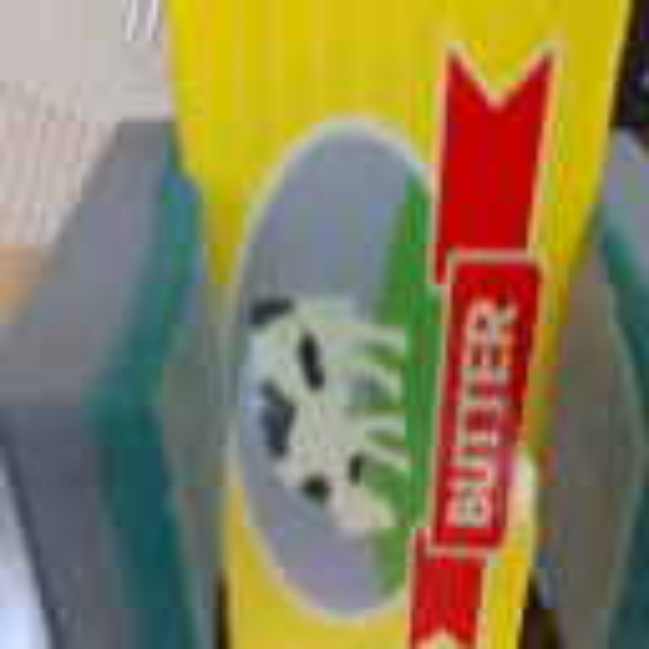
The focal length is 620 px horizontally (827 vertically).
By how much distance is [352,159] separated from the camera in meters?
0.066

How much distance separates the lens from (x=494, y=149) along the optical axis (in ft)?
0.217

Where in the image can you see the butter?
(382, 332)

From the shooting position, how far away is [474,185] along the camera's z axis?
6.8 cm
